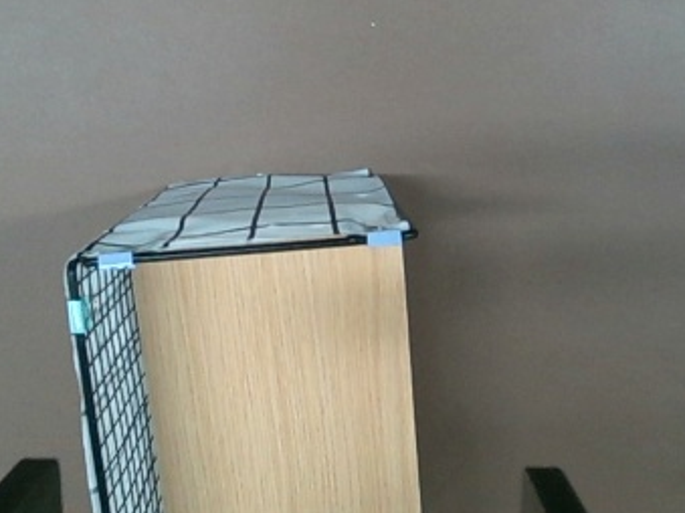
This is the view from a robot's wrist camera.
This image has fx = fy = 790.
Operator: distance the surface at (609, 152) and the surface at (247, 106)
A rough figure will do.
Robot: 26cm
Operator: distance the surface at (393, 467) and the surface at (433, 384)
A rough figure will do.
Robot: 18cm
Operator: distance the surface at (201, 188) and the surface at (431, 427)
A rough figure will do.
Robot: 25cm
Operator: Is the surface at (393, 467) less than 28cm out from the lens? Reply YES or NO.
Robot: NO
